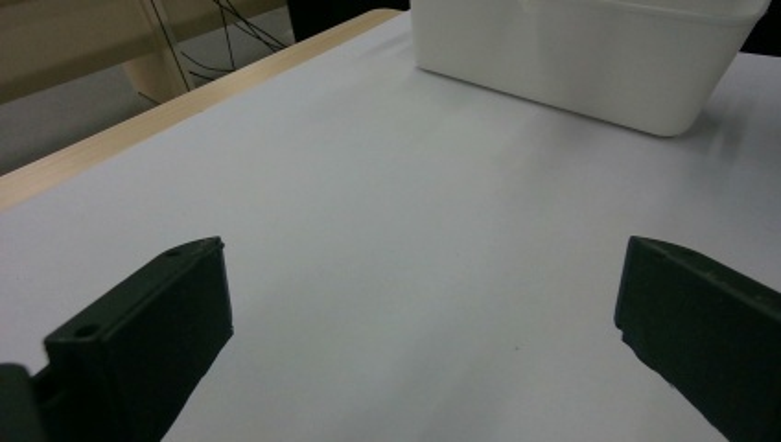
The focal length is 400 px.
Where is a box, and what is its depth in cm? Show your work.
Location: (590, 56)
Opposite edges: (419, 68), (728, 68)
Span in the image = 728 - 419 = 309 px
Physical span: about 25.7 cm
Depth = focal length * physical span / span in the image = 400 * 25.7 / 309 = 33.3 cm
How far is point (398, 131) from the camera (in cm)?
35.2
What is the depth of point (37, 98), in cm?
190.5
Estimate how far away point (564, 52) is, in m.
0.321
